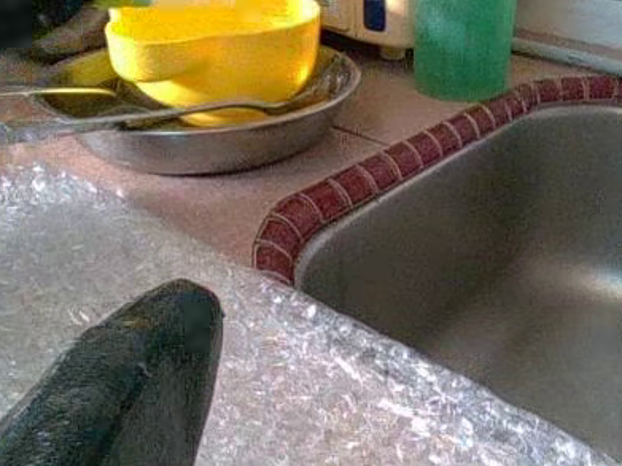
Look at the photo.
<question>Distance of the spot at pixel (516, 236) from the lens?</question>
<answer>The spot at pixel (516, 236) sits about 43.7 centimeters away.</answer>
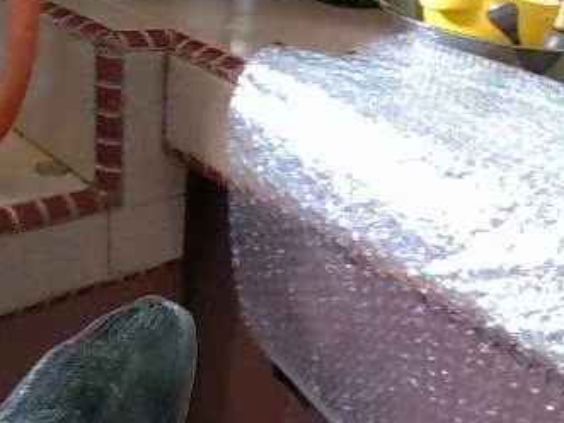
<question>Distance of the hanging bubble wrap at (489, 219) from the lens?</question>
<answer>The hanging bubble wrap at (489, 219) sits about 30.2 centimeters away.</answer>
